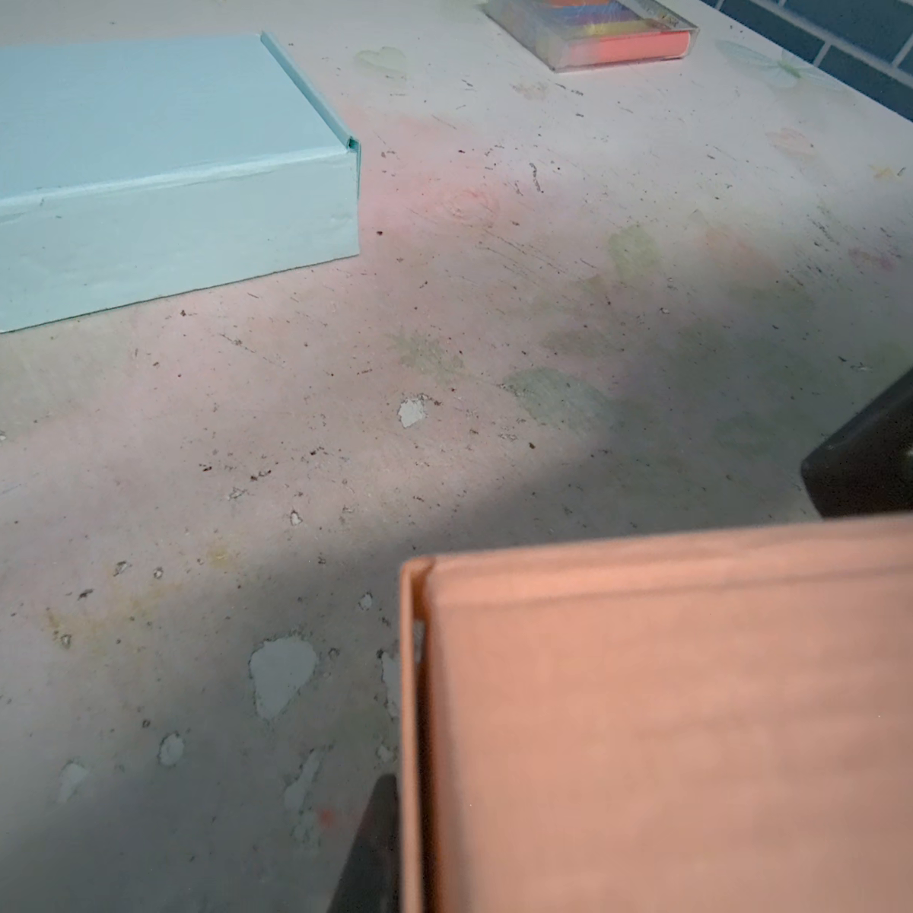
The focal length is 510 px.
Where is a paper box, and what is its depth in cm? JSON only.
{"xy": [123, 173], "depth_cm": 18.0}
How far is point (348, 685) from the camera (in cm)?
14.8
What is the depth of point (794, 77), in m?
0.442
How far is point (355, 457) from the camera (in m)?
0.187
